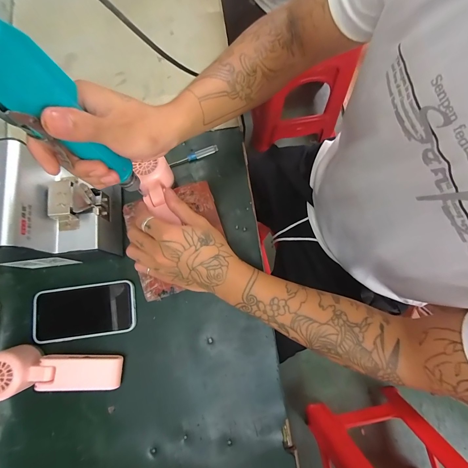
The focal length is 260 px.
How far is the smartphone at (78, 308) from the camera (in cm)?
38.5
